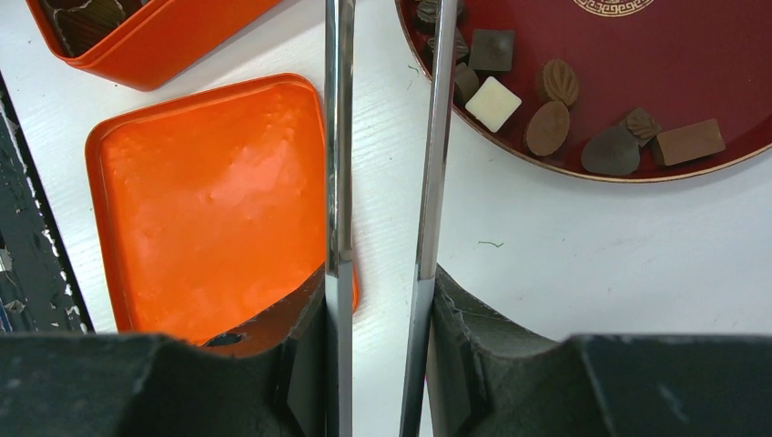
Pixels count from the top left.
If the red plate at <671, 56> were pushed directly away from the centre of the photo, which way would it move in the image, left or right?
right
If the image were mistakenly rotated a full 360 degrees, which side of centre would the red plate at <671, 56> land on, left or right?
right
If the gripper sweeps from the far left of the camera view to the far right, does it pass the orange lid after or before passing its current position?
before
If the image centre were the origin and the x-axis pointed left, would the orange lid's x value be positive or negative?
positive
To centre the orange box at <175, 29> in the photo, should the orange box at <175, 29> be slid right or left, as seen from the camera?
right
